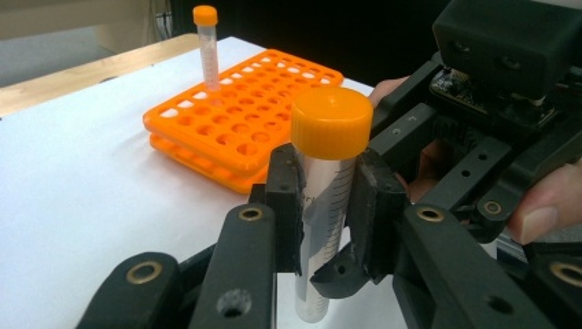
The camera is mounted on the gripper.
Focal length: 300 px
delta depth the surface at <223, 169> vs the tube at <323, 206> (mm)? Answer: Around 175 millimetres
Farther one, the surface at <58, 305> or the surface at <102, 56>? Answer: The surface at <102, 56>
Which lies at a shorter distance from the camera: the surface at <143, 191> or the surface at <534, 198>? Answer: The surface at <534, 198>
What is the depth value of the surface at <305, 159> (mm)? Answer: Around 87 millimetres
What depth would a depth sensor at the camera report for the surface at <396, 232> (mm)? Answer: Around 77 millimetres
dist the tube at <323, 206> to the surface at <58, 305> (mm)? Answer: Around 200 millimetres
Next, the distance between the surface at <143, 191> and the surface at <305, 159>. Measure in mm. Answer: Around 229 millimetres
